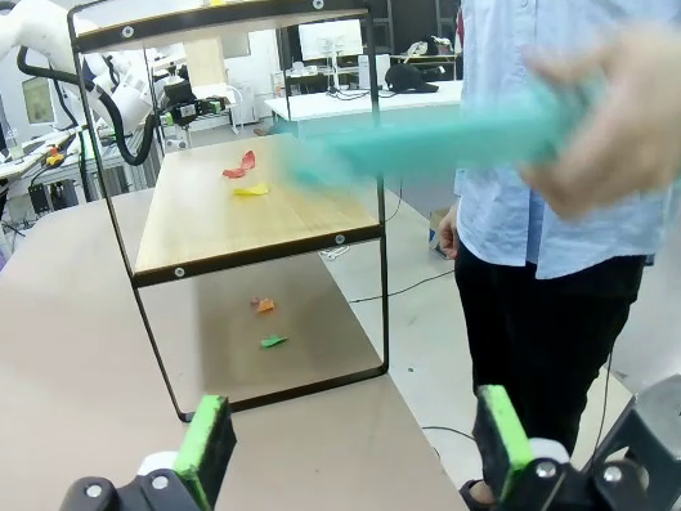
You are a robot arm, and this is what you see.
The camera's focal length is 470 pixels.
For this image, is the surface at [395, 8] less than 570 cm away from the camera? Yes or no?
Yes
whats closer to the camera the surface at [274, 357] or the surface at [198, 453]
The surface at [198, 453]
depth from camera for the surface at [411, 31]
371.8 cm
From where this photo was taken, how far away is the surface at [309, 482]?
33.2 cm
